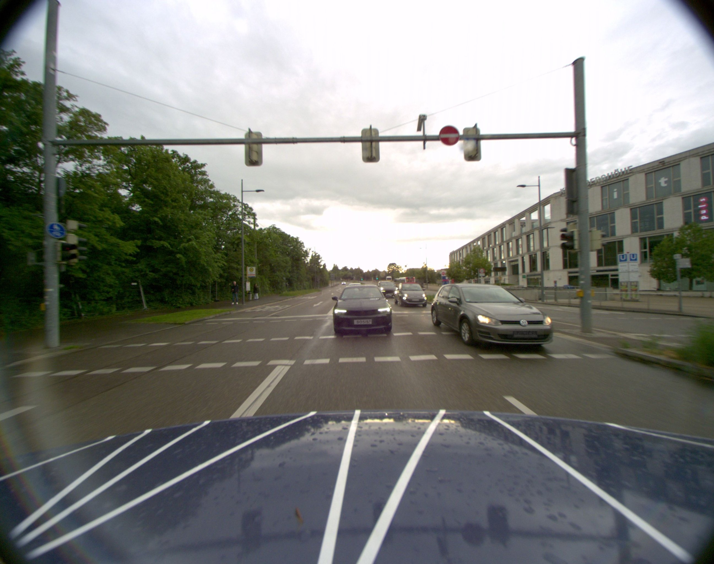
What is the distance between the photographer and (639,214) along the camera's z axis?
32.2 meters

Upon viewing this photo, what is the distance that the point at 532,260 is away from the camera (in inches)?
1891

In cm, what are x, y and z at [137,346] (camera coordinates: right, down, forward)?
(-675, 189, 765)

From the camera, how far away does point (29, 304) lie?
997 cm

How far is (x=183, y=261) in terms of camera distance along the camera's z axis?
16.0 metres

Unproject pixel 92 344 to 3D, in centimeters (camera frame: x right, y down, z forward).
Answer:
(-835, 187, 788)

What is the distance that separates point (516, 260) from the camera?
5400 cm

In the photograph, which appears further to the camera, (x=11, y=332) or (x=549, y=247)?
(x=549, y=247)

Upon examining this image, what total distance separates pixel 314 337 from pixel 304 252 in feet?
170

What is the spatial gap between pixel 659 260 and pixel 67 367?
39262 mm

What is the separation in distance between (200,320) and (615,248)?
4878 centimetres

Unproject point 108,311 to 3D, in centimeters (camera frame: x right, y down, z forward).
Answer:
(-1273, 135, 1279)

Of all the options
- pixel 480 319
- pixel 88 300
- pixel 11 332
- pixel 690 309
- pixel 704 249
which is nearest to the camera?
pixel 480 319

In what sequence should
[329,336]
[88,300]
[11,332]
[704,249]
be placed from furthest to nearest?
[704,249], [88,300], [11,332], [329,336]

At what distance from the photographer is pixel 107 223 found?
10.9 meters

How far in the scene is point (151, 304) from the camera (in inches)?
635

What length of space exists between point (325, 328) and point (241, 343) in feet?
9.81

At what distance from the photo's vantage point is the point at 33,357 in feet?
21.3

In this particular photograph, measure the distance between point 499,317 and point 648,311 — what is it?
15.1m

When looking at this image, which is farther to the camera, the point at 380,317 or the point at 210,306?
the point at 210,306

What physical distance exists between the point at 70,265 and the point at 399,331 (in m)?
9.84

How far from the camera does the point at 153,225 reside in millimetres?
16051
